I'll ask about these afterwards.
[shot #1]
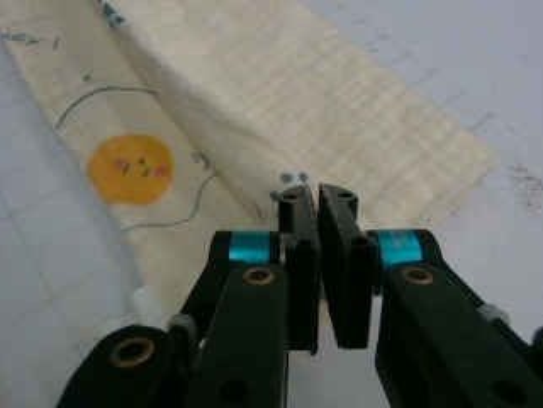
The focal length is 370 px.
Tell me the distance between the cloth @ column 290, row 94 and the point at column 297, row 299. About 13.0 centimeters
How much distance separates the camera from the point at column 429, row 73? About 20.4 centimeters
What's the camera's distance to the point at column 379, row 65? About 20.5 centimeters
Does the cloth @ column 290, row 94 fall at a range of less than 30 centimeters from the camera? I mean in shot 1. Yes
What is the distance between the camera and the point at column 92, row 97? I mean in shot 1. About 17.2 centimeters
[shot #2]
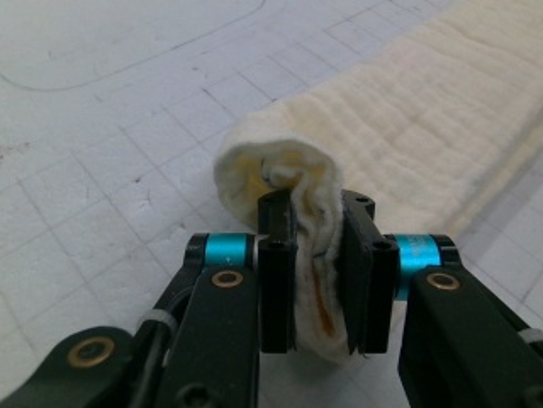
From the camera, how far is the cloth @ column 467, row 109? About 17.0 centimeters
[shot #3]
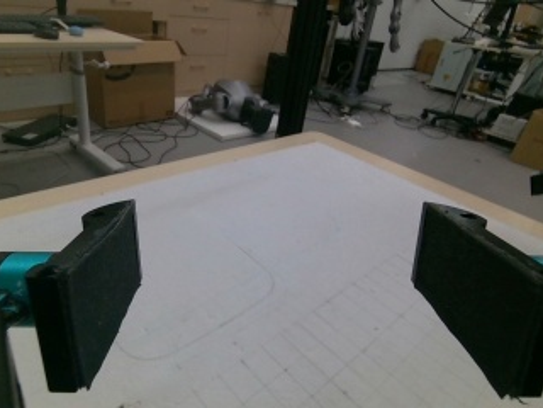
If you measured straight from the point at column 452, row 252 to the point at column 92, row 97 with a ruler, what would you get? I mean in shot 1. About 17.1 centimeters
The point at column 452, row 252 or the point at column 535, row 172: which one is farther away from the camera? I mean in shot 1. The point at column 535, row 172
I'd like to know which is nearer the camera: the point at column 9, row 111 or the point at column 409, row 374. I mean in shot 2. The point at column 409, row 374
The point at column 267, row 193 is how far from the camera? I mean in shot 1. About 12.7 centimeters
